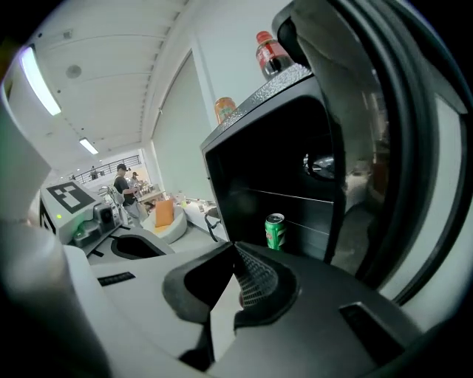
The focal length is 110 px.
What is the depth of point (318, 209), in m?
0.36
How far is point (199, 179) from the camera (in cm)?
145.0
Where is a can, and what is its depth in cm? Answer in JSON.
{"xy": [275, 229], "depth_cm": 29.9}
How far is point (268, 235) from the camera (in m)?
0.32
